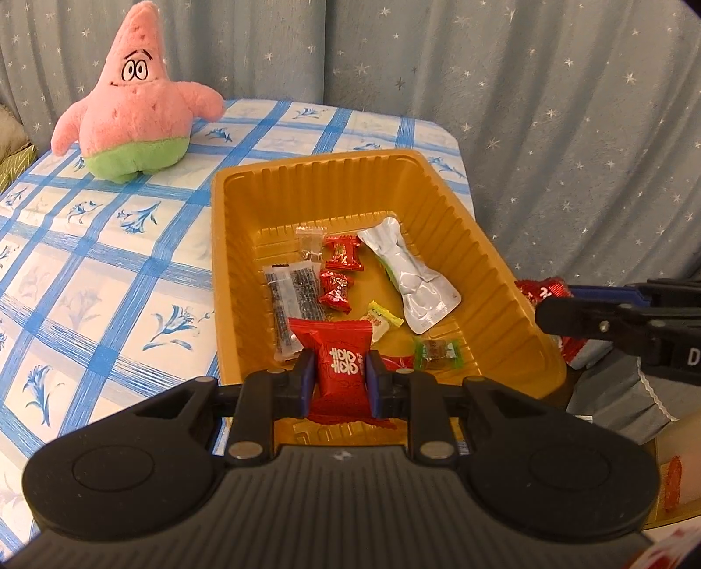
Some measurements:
<question>Depth estimate for the surface at column 564, row 251, please. Answer in meters. Roughly is fine.</question>
<answer>About 0.74 m.</answer>
<question>How far is the surface at column 189, row 54 from me, looking through this camera? Answer in meters. Roughly is fine.</question>
<answer>About 0.56 m.</answer>
<question>For the surface at column 346, row 132 and the surface at column 326, row 230, which is farther from the camera?</question>
<answer>The surface at column 346, row 132.</answer>
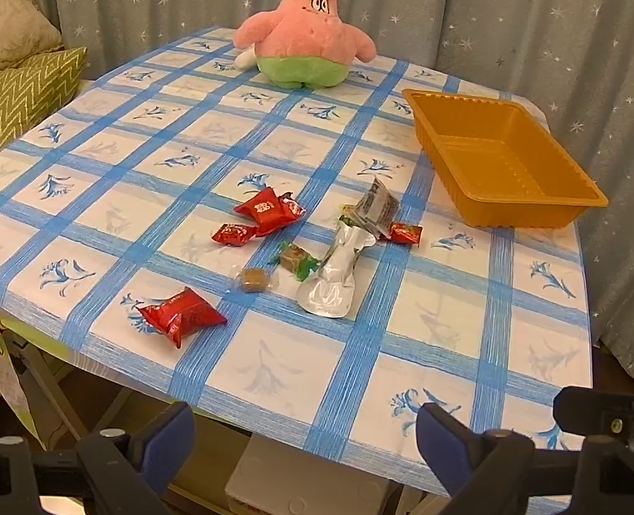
<question>Depth estimate for the surface at column 619, row 79, please. Answer in meters. Roughly is fine.</question>
<answer>About 0.89 m.</answer>
<question>How far is the surface at column 19, row 19 from me, looking through this camera? Answer in meters. Roughly is fine.</question>
<answer>About 1.07 m.</answer>
<question>For the surface at column 410, row 475 and the surface at column 467, row 111, which is farther from the camera?</question>
<answer>The surface at column 467, row 111.</answer>
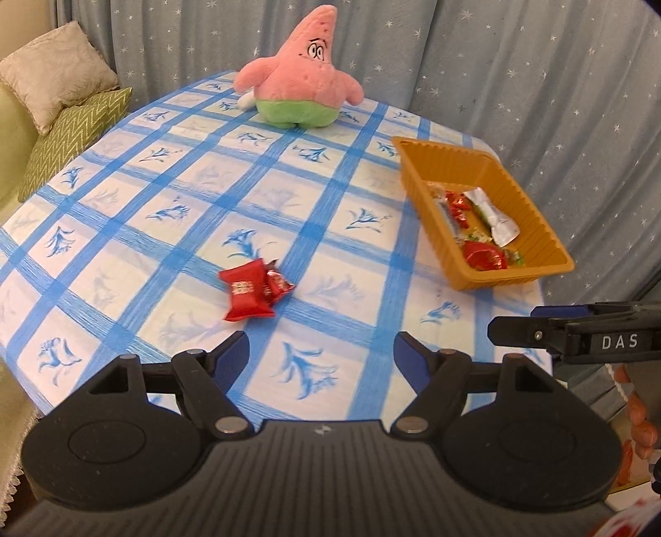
<question>Depth estimate for the surface at column 179, row 176, please. Answer in meters. Roughly is fine.</question>
<answer>About 0.41 m.</answer>
<question>How far is the surface at column 360, row 256 from me, looking through this camera? Answer in meters. Roughly is fine.</question>
<answer>About 0.37 m.</answer>
<question>For the surface at column 248, row 60 and the surface at column 60, row 309, which is farther from the camera?</question>
<answer>The surface at column 248, row 60.</answer>
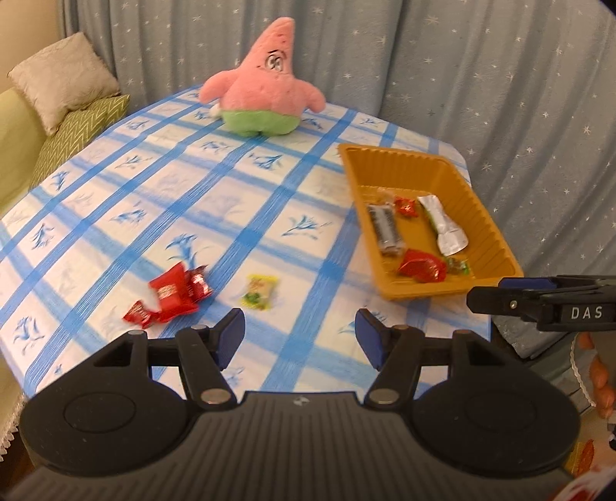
<question>Depth estimate for the surface at column 405, row 211, please. Answer in meters. Roughly is fine.</question>
<answer>About 0.42 m.</answer>
<question>How far is the surface at column 358, row 152 from me, looking through this camera? Answer in meters. Roughly is fine.</question>
<answer>About 0.43 m.</answer>
<question>For the surface at column 260, row 304 and the surface at column 234, row 36, which is farther from the camera?</question>
<answer>The surface at column 234, row 36.</answer>
